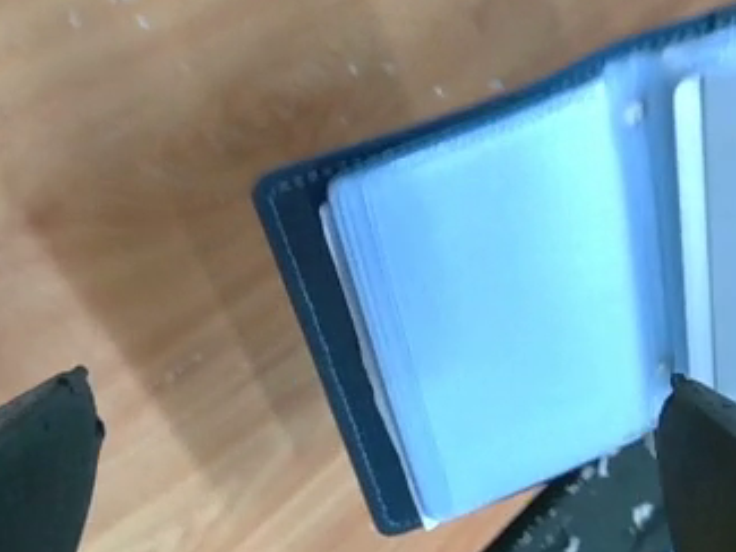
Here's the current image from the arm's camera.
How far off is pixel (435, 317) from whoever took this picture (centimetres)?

20.7 centimetres from the camera.

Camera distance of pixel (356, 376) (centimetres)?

Its depth is about 21.5 centimetres.

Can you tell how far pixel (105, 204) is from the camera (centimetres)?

I'd say 24.6 centimetres.

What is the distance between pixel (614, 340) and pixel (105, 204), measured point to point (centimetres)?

Somewhere around 12.9 centimetres.

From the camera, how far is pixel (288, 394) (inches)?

Close to 11.2 inches.

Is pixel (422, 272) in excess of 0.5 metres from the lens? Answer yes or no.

no

